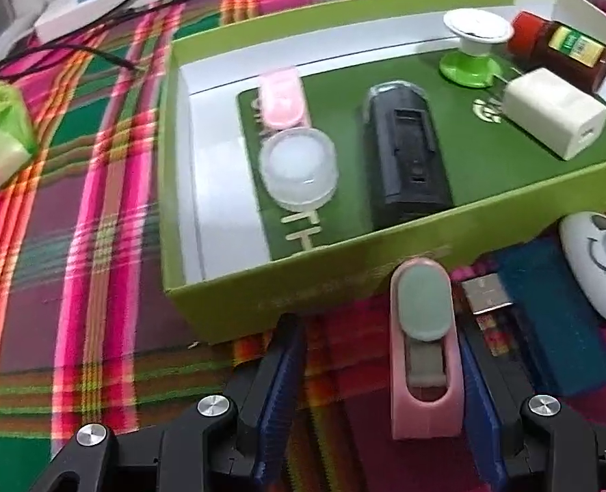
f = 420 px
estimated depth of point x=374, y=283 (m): 0.127
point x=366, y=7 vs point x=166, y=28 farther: point x=166, y=28
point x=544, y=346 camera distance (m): 0.103
